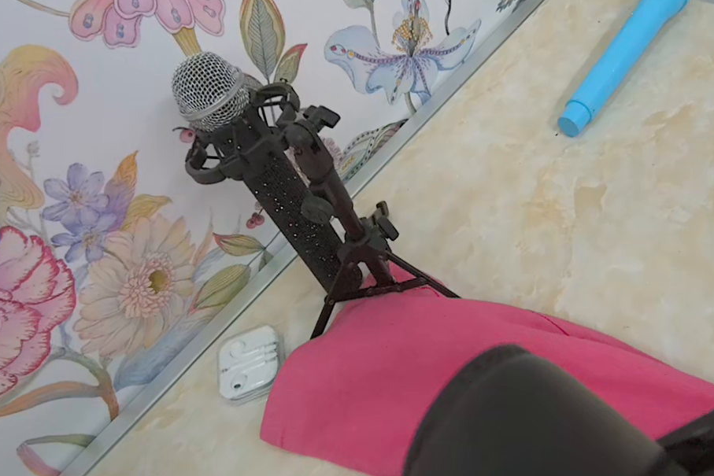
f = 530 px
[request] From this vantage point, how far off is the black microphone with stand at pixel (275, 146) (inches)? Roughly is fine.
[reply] 14
